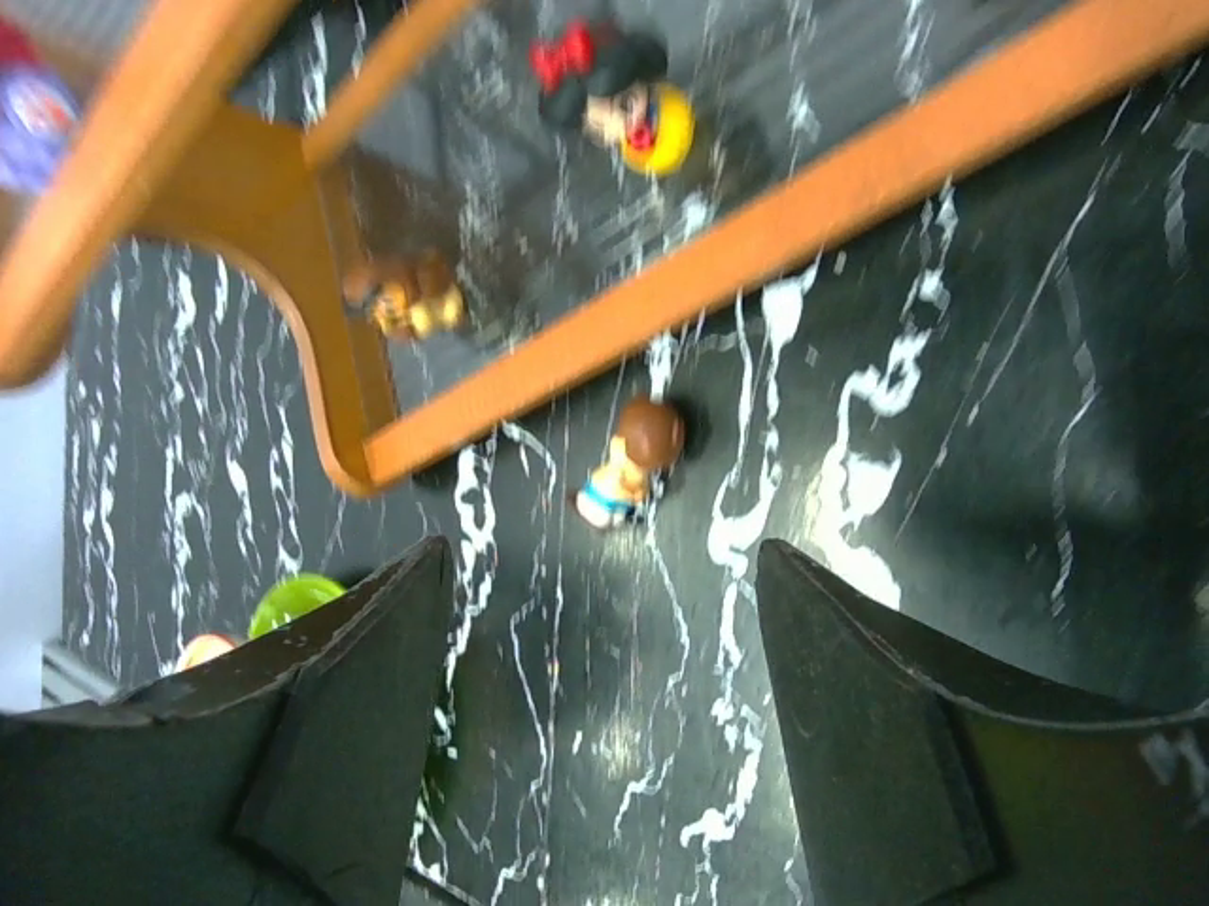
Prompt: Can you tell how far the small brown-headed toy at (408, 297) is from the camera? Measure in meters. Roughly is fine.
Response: 0.27

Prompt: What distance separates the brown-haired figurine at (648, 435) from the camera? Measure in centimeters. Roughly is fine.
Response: 24

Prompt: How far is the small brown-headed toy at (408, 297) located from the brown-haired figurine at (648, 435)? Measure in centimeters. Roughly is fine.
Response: 10

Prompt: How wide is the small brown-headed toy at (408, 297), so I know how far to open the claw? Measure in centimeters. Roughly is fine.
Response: 4

